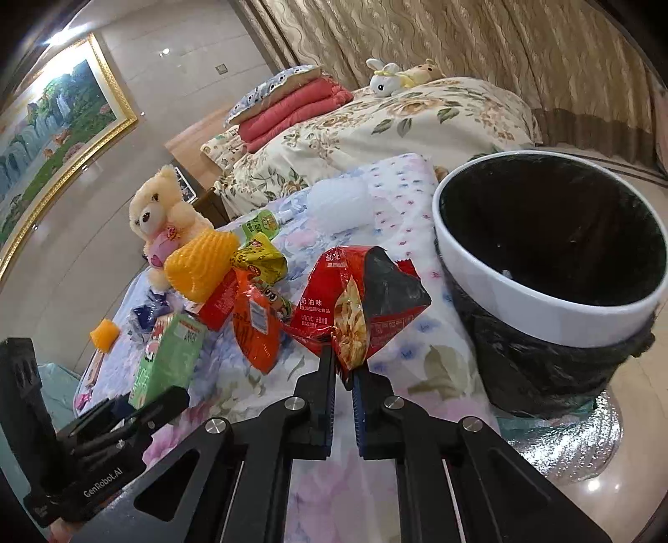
Depth comparison between the yellow-green wrapper located at (260,260) and the red snack wrapper located at (355,309): which is farther?
yellow-green wrapper

Nearer to camera: the orange-red packet located at (254,329), or the spot at pixel (274,142)?
orange-red packet located at (254,329)

Please tell me the depth of the spot at pixel (305,308) as seen from the camera. [mm] Roughly is fine. Leave out the unit.
142

Say the depth of the spot at pixel (416,220). [mm] Roughly is fine. Leave out the unit.
231

How far from the red snack wrapper located at (355,309) is the orange-red packet located at (254,329), in mm? Roughly is fine. Leave out the unit.
99

what's the gap in depth from the spot at pixel (234,348) to the spot at pixel (344,95)
[mm] Roughly is fine. Leave out the unit.
866

Give the depth of the spot at pixel (236,243) relative to the camera. [mm] Roughly is fine. Leave out the unit.
255

